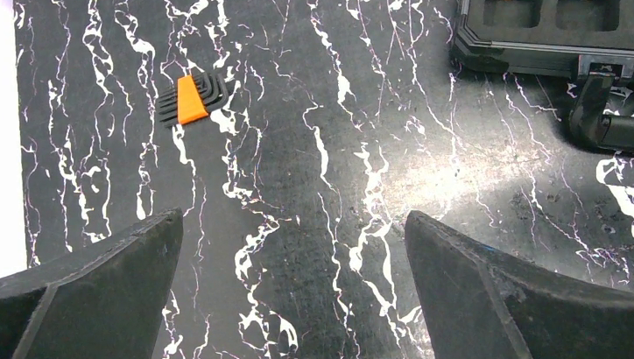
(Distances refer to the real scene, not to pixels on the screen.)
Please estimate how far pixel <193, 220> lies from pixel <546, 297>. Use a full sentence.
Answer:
Measured point to point, pixel <193, 220> and pixel <546, 297> are 34.7 centimeters apart.
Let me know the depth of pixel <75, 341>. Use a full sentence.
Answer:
Seen from the camera, pixel <75, 341> lies at a depth of 7.7 centimeters.
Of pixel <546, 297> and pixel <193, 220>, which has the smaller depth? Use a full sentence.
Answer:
Looking at pixel <546, 297> and pixel <193, 220>, what sits nearer the lens is pixel <546, 297>.
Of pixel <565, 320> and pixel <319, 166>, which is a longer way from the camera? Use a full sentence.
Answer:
Of the two, pixel <565, 320> and pixel <319, 166>, the farther is pixel <319, 166>.
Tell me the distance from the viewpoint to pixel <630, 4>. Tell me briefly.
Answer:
Pixel <630, 4> sits 28.5 centimeters from the camera.
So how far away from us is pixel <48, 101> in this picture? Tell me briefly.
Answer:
The camera sees pixel <48, 101> at a depth of 43.2 centimeters.
